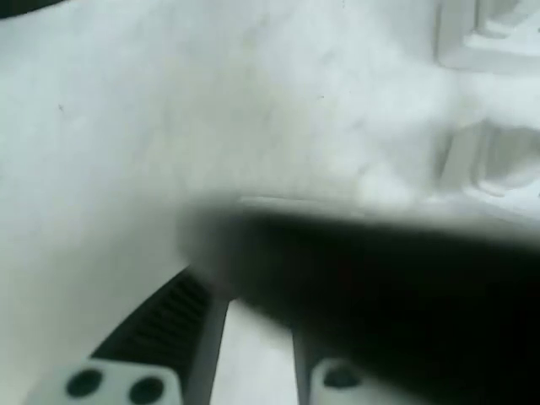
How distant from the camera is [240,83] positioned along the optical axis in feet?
0.494

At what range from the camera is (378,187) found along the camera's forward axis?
157mm

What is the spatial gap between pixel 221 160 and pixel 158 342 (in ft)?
0.264

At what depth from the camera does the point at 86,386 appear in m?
0.073

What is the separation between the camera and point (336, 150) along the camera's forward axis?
0.155 meters

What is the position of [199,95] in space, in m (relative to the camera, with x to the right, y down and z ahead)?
(-0.031, -0.042, 0.149)

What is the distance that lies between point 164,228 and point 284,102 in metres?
0.069

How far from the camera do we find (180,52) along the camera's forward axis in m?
0.148

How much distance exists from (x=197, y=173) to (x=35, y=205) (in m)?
0.062

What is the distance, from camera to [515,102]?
160 millimetres

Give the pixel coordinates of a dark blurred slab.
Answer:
[363,279]

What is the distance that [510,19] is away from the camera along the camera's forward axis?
14.3 cm

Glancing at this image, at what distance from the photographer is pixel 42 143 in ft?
0.476

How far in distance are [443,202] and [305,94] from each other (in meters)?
0.073

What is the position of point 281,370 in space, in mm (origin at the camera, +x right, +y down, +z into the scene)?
(1, 68, 154)
